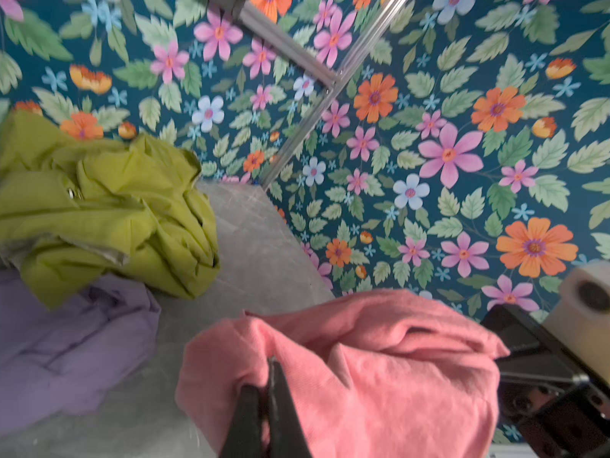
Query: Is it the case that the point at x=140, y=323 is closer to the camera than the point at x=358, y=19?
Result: Yes
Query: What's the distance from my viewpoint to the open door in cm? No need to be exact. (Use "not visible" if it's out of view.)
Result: not visible
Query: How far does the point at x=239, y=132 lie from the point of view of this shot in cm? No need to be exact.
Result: 73 centimetres
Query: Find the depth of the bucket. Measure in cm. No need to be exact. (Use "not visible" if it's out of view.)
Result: not visible
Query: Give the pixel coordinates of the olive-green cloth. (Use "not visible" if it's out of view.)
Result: x=94, y=205
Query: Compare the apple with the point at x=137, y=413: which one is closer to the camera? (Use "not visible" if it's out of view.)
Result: not visible
